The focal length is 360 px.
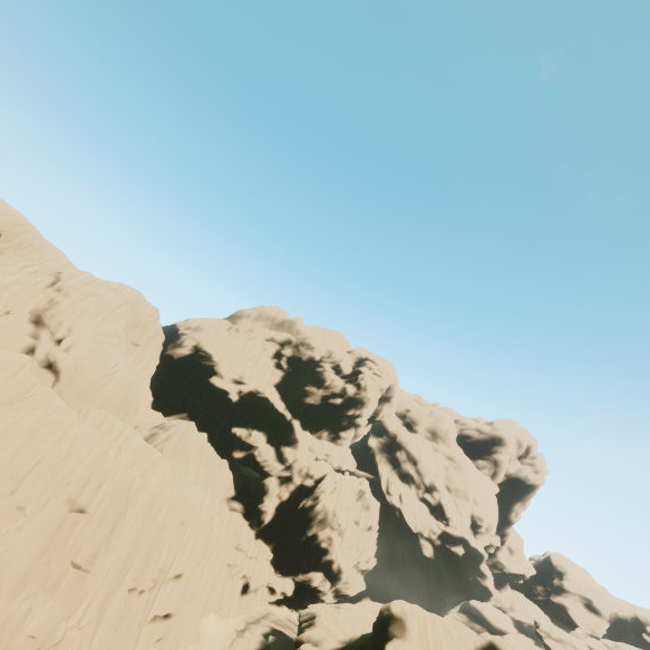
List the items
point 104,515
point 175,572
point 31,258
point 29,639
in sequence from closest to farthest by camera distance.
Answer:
point 29,639, point 104,515, point 175,572, point 31,258

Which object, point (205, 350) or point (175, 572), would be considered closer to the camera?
point (175, 572)

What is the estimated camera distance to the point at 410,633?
25440mm

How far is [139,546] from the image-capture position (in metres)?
24.6

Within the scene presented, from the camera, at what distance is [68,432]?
22.8m

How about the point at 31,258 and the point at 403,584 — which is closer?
the point at 31,258

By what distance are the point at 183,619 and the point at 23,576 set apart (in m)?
17.6

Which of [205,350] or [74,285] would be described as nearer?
[74,285]

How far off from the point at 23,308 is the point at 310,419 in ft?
127

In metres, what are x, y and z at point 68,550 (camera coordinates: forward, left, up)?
(20.63, 14.57, -12.80)

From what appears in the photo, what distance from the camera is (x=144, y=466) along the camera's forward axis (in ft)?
93.9

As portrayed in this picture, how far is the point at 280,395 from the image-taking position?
2274 inches

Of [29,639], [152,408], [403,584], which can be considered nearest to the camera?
[29,639]

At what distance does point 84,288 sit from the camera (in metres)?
38.1

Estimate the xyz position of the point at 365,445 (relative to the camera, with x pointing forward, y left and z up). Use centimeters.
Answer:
(7839, -866, -2623)

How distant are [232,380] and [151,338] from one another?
13.6 m

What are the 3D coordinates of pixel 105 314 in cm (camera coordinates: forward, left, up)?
(4314, 2664, 117)

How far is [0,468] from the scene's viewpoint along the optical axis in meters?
18.1

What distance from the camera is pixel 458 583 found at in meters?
55.7

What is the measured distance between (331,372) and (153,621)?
126 ft

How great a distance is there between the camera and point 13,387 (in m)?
21.7

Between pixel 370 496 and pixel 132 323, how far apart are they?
44590mm

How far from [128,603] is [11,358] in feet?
64.0
